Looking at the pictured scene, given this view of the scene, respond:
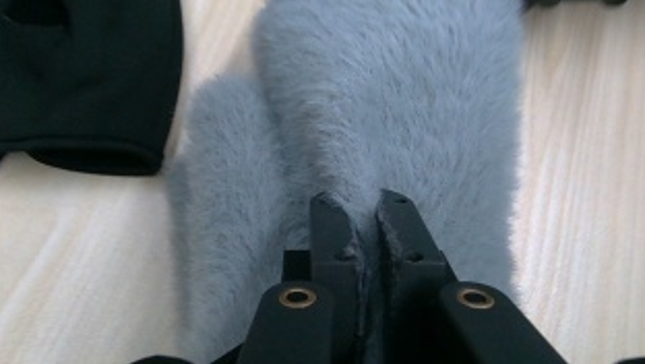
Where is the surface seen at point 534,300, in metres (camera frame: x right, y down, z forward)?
(0.080, 0.045, 0.167)

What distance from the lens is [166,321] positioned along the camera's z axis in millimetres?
145

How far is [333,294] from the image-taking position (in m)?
0.081

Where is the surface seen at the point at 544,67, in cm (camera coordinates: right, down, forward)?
(10.6, -5.4, 21.5)

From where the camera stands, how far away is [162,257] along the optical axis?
0.153 meters

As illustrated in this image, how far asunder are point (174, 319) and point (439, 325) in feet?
0.338

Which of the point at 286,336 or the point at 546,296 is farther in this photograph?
the point at 546,296

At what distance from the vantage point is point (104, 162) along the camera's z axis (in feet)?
0.519

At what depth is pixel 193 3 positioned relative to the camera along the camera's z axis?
201 millimetres

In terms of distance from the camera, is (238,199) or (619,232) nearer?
(238,199)

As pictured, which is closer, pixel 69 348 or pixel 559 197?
pixel 69 348

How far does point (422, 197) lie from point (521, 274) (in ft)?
0.237

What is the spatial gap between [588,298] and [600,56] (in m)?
0.124

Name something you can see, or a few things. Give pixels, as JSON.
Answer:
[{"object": "fluffy grey mitten", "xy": [375, 127]}]

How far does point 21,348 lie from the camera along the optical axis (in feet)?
0.443

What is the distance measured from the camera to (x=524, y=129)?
7.82 inches

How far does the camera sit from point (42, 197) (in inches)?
6.08

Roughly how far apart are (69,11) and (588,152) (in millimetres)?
218
